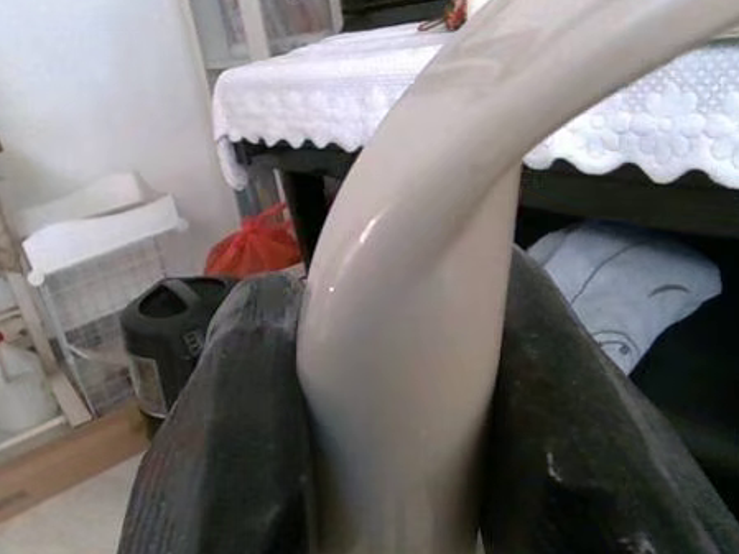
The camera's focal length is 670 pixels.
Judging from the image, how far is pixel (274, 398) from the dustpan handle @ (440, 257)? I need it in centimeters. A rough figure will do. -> They're about 2 cm apart.
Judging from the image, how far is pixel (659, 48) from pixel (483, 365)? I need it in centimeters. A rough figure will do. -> They're about 4 cm apart.
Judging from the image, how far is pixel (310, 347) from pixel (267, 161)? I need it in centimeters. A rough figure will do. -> They're about 105 cm apart.
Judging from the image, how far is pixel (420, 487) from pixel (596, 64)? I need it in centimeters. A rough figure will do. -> They're about 5 cm apart.
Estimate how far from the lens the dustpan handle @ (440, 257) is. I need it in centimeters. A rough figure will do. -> Maybe 6 cm.
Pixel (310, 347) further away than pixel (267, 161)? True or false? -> false
